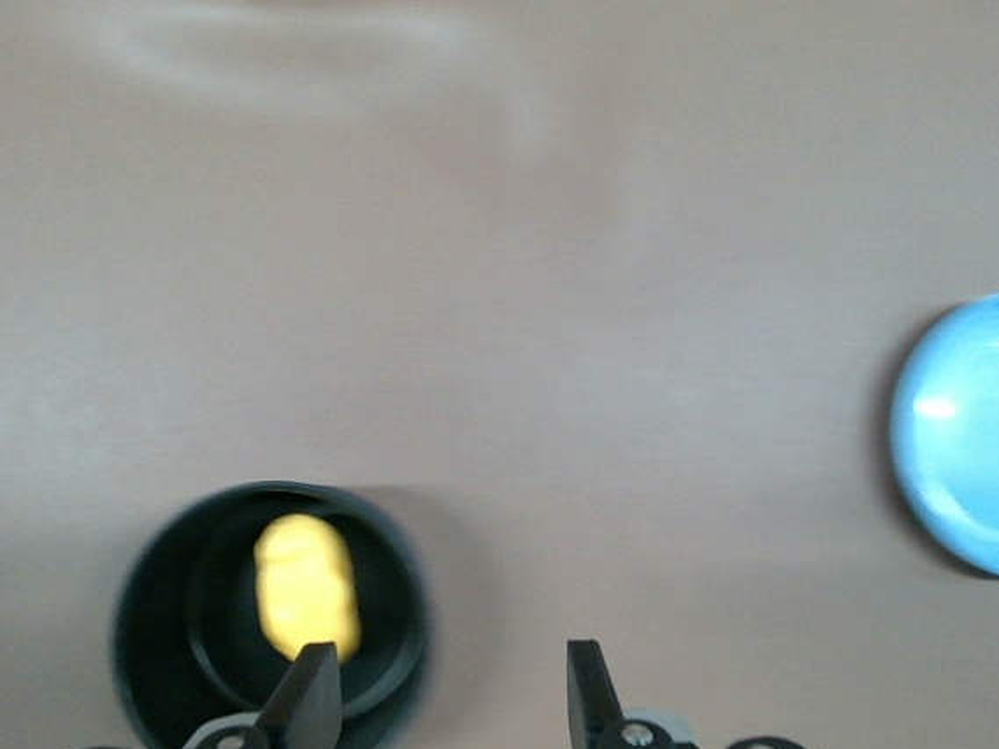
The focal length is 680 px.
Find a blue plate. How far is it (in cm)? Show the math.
Pixel: (973, 402)
Opposite edges: (971, 304), (971, 562)
Apparent size = 562 - 304 = 258 px
Real size ≈ 17.4 cm
Depth = focal length · real size / apparent size = 680 · 17.4 / 258 = 45.9 cm
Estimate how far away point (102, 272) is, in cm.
44.5
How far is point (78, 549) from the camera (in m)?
0.44
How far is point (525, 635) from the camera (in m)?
0.45
